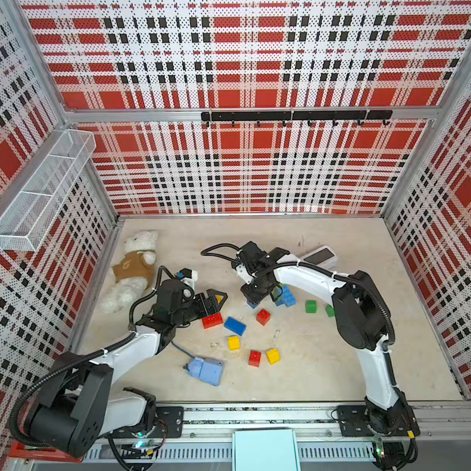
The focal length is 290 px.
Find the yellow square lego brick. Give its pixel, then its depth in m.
(233, 341), 0.868 m
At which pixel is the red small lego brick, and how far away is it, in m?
(263, 316), 0.902 m
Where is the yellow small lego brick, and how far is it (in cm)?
(273, 355), 84.5 cm
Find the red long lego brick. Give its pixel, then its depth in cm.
(210, 321), 91.3 cm
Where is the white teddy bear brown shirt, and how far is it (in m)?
(132, 276), 0.934 m
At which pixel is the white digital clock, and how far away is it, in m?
(327, 259), 1.025 m
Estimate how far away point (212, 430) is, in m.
0.74
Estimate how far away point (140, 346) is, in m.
0.57
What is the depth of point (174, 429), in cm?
73.7
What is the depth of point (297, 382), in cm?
81.2
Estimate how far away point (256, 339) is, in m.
0.90
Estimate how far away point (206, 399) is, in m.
0.78
